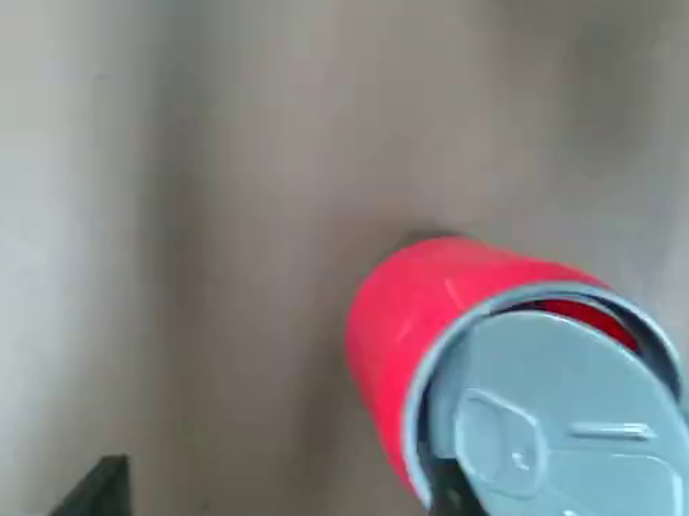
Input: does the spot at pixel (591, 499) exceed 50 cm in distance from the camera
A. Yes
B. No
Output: B.
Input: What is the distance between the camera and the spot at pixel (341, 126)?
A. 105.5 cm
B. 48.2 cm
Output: B.
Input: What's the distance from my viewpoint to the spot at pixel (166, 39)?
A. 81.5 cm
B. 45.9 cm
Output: B.
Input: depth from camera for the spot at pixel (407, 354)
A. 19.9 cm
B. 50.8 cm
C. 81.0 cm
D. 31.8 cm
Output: D.
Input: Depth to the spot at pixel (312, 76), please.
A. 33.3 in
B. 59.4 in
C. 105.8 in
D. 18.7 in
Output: D.
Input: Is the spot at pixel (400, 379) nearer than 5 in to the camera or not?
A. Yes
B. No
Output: B.
